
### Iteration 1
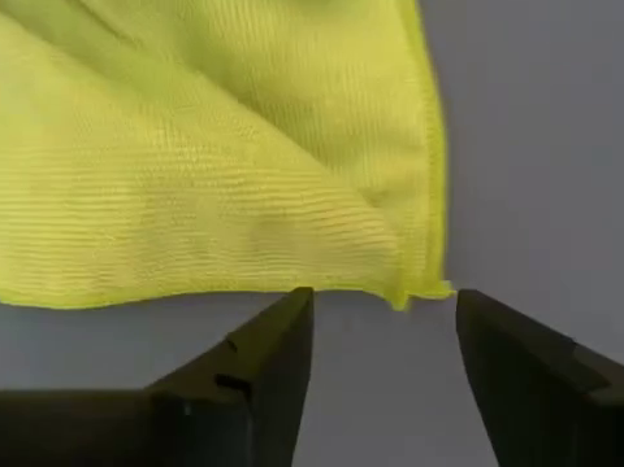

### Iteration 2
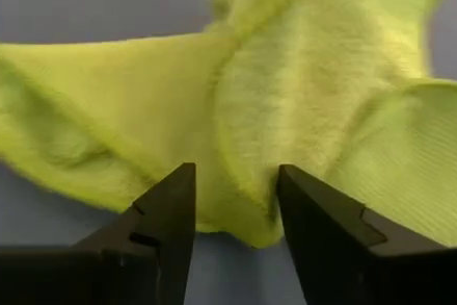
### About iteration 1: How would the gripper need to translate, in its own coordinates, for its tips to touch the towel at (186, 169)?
4.9 cm left, 3.5 cm up and 0.8 cm forward in the hand's frame.

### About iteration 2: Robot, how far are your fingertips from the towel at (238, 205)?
roughly 1.2 cm

